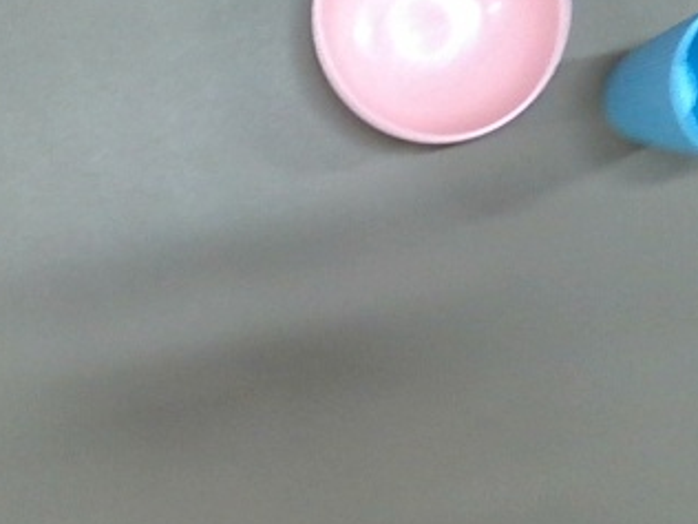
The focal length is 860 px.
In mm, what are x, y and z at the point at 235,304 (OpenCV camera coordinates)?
(-70, 25, 515)

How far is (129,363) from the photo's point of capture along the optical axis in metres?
0.51

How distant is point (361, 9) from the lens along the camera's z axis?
48.5 cm

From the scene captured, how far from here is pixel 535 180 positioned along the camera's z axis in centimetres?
53.5

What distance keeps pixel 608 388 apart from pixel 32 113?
389 mm

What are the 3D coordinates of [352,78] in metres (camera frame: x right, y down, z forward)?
(0.001, -0.101, 0.477)

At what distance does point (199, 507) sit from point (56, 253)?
0.18m

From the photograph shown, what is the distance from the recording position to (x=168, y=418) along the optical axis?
0.52 meters

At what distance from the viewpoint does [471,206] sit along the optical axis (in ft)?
1.74

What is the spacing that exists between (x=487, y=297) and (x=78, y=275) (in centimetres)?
24.8

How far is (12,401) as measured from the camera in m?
0.50

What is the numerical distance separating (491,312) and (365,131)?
135 millimetres

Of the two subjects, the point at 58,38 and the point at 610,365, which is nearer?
the point at 58,38

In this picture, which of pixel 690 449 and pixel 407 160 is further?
pixel 690 449

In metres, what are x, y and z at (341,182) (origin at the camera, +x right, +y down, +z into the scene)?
(-0.006, -0.048, 0.517)

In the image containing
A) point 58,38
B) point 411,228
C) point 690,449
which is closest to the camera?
point 58,38

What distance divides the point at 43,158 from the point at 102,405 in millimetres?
154

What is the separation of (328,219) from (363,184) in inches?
1.17

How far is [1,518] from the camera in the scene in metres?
0.51

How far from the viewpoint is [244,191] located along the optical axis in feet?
1.67

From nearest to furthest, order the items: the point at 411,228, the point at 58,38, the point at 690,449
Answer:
the point at 58,38 → the point at 411,228 → the point at 690,449

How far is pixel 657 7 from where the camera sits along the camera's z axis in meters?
0.54

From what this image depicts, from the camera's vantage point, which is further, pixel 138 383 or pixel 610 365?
pixel 610 365
